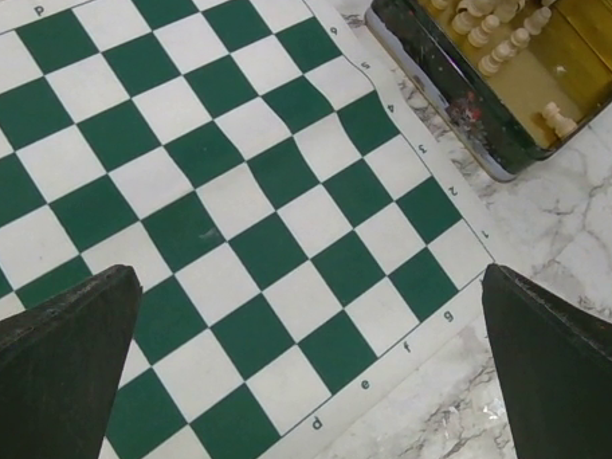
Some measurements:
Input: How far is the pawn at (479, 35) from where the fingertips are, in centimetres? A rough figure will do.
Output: 36 centimetres
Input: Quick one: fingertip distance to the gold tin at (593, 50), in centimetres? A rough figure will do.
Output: 44 centimetres
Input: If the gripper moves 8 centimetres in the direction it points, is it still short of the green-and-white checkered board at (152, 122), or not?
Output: yes
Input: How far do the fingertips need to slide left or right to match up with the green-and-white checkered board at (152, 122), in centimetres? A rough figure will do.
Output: left: 11 centimetres
